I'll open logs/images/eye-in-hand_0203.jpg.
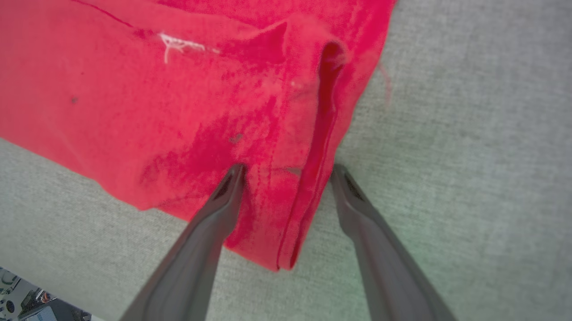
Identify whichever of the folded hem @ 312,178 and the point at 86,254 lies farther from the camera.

the point at 86,254

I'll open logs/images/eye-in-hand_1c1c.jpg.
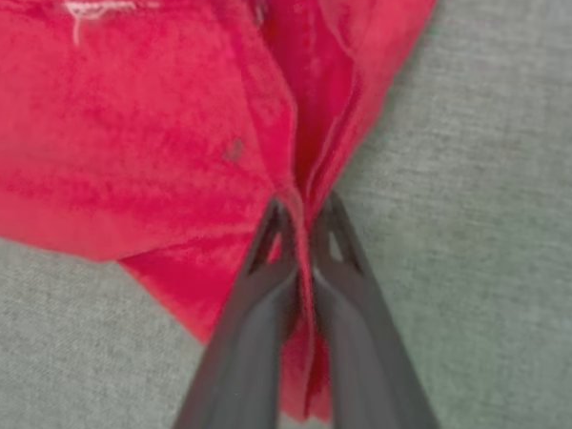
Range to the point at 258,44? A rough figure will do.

about 11 centimetres

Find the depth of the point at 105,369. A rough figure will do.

about 13 centimetres

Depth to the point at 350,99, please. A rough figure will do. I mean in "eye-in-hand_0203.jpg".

about 9 centimetres

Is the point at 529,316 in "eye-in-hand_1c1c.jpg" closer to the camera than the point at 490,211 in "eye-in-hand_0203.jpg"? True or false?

false

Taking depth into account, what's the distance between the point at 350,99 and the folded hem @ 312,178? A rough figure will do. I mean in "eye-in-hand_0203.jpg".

about 4 centimetres

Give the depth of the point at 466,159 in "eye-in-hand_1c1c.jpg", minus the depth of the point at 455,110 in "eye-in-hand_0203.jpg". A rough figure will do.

3 centimetres

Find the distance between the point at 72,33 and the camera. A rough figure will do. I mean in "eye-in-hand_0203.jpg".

about 10 centimetres

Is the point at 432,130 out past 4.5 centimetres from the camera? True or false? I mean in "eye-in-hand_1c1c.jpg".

true

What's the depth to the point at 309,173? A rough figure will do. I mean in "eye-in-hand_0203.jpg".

about 9 centimetres

